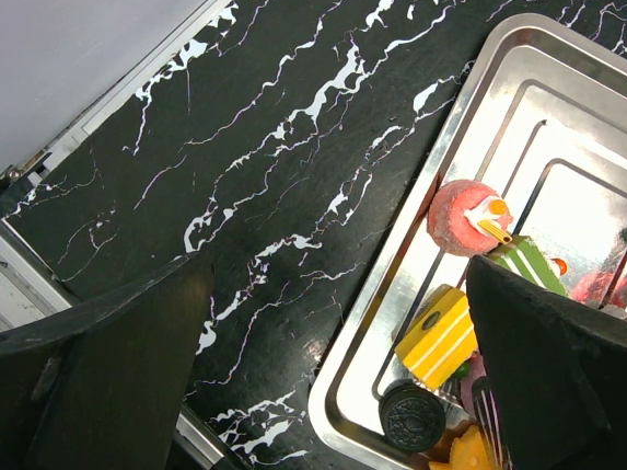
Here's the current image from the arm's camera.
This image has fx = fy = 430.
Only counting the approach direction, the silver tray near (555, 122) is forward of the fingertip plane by 18 centimeters.
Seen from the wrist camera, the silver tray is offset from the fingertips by 16 centimeters right.
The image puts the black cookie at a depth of 30 centimeters.
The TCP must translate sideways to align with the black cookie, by 5 centimeters right.
